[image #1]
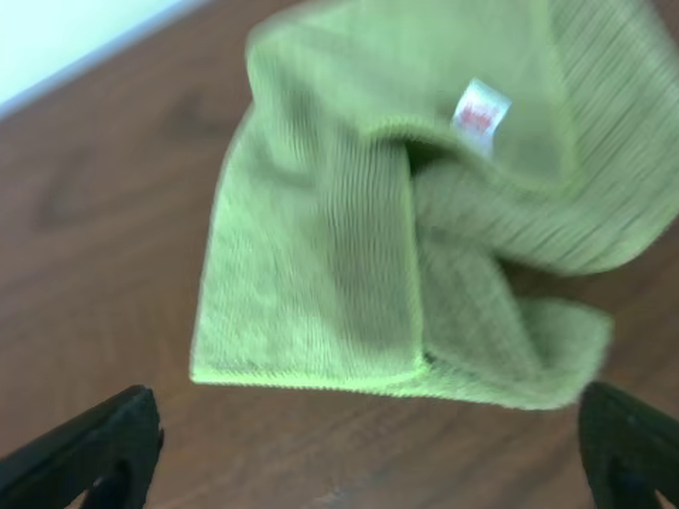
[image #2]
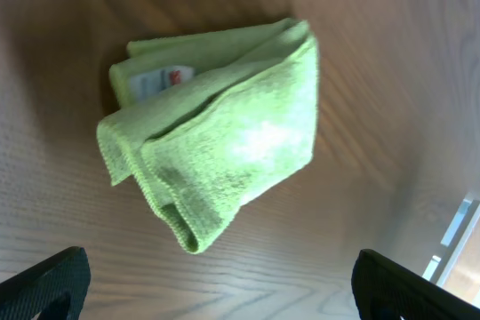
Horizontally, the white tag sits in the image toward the left.
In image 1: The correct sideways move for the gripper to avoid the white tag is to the left.
